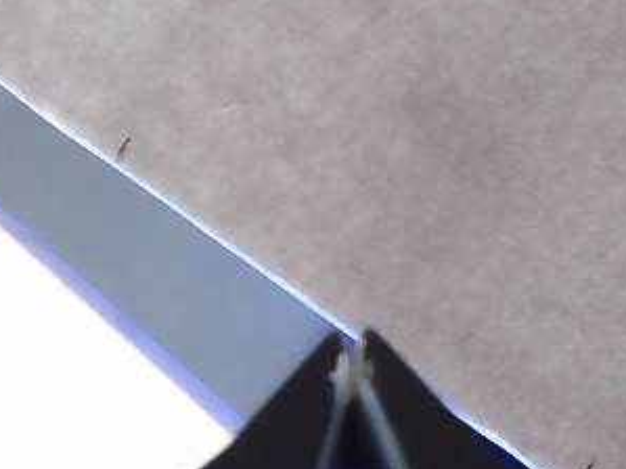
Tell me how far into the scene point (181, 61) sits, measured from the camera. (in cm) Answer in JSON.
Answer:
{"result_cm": 38.1}
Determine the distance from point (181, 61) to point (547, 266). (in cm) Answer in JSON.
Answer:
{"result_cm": 17.4}
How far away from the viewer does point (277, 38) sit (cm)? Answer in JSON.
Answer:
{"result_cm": 36.1}
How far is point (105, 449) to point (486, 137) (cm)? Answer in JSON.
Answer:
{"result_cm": 17.9}
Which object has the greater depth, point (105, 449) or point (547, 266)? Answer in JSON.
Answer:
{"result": "point (105, 449)"}
